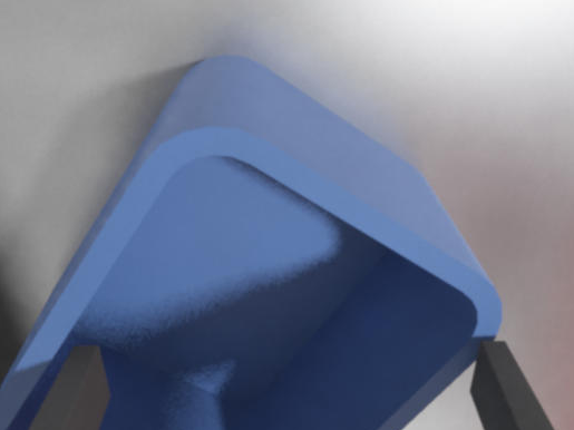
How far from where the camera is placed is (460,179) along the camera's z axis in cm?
17.2

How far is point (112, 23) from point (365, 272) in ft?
0.35

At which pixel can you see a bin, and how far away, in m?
(255, 292), 0.185 m

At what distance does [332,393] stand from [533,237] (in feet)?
0.27

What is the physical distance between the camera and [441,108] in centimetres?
16.1

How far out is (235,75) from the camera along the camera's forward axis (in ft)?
0.44

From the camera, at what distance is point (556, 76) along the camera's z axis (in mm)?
158

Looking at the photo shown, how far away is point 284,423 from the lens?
0.594 ft

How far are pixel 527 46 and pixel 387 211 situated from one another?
0.08 metres

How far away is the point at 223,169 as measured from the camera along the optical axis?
0.16 m

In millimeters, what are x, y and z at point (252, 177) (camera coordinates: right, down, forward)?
(-10, -11, 165)

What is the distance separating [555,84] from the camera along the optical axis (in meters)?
0.16

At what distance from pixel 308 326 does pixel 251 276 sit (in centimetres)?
2.9

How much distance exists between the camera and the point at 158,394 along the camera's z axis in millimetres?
190

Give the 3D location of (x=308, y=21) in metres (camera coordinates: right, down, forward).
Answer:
(0.006, -0.051, 0.147)
